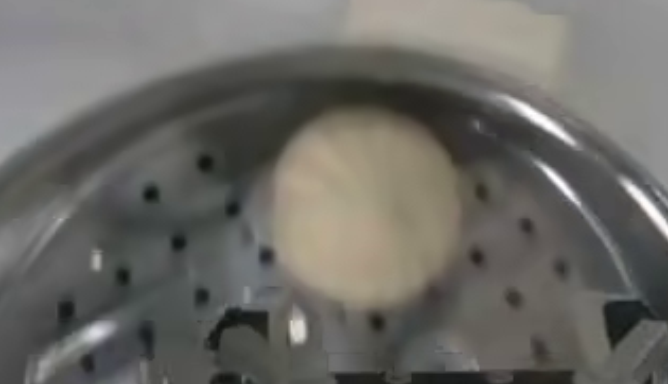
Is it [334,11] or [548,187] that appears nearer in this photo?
[548,187]

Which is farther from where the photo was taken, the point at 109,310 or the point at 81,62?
the point at 81,62

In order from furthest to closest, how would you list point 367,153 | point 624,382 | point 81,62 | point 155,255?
point 81,62
point 155,255
point 367,153
point 624,382

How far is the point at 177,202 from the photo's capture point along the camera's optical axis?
0.28 m

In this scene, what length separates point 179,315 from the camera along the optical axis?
11.45 inches

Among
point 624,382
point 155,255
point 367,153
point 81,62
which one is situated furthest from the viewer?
point 81,62

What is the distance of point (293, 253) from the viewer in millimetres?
264

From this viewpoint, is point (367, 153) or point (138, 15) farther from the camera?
point (138, 15)

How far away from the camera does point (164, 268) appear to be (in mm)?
285

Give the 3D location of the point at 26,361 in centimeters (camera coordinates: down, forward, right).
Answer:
(6.3, 27.9, -11.5)

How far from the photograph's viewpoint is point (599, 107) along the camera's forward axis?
443mm

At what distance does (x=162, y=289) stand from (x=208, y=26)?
0.682ft

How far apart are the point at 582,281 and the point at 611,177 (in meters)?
0.06

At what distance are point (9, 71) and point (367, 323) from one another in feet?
0.94

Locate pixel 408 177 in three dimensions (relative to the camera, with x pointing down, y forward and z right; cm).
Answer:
(-0.6, 25.7, 2.8)

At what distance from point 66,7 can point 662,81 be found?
15.16 inches

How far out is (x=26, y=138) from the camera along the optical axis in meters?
0.44

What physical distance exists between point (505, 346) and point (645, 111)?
0.24 metres

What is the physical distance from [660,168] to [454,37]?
0.899 ft

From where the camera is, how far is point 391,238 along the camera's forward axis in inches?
10.06

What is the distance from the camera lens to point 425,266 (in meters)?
0.26

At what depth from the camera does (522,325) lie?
0.28 meters

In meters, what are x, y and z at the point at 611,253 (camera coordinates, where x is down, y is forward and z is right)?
(0.025, 0.273, 0.112)
